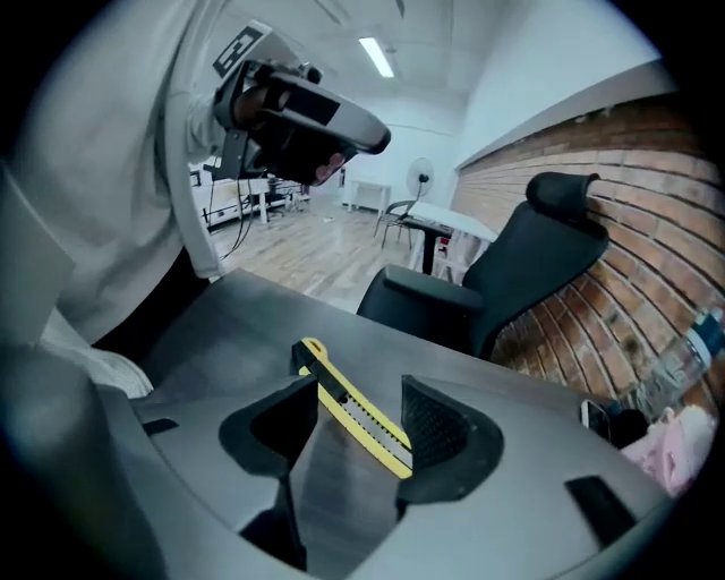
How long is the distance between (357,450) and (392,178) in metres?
4.139

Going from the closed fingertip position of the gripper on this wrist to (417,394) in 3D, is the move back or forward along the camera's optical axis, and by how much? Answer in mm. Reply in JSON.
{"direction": "back", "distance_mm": 19}

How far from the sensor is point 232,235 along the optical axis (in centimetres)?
208.8

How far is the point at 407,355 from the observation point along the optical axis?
0.604ft

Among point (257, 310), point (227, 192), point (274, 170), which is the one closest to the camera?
point (274, 170)

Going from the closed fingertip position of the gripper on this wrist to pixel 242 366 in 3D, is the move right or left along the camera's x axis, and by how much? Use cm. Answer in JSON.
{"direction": "left", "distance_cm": 10.9}

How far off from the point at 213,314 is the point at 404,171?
4.051 m

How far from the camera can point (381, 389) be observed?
0.494 feet

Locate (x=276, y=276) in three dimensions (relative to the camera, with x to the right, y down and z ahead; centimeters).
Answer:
(-76.0, -14.1, 150.5)

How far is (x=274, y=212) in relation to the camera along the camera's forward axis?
3111mm

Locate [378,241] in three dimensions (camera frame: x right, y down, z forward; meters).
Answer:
(0.307, -0.753, 2.488)

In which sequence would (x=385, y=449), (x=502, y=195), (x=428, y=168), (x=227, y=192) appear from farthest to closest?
(x=428, y=168) → (x=227, y=192) → (x=502, y=195) → (x=385, y=449)

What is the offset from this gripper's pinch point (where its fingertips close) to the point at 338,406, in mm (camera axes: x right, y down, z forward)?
(-10, 43, 21)

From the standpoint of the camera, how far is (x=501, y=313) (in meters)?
0.433

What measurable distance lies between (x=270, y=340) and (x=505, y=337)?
0.879 m

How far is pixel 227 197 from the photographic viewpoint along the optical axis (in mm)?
1980

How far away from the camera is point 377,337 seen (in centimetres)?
20.0

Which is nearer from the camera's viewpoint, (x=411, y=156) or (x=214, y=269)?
(x=214, y=269)

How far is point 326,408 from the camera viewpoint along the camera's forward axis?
130 millimetres

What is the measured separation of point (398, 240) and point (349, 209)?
1.793m

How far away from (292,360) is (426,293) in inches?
10.48

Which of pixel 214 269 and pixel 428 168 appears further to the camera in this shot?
pixel 428 168

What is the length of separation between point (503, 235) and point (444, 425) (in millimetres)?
858

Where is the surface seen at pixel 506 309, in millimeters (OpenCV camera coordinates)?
(444, 53, 416)

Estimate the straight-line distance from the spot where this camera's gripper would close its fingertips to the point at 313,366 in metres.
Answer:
0.062

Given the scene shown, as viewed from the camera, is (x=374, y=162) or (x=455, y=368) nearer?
(x=455, y=368)

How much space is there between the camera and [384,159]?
121.72 inches
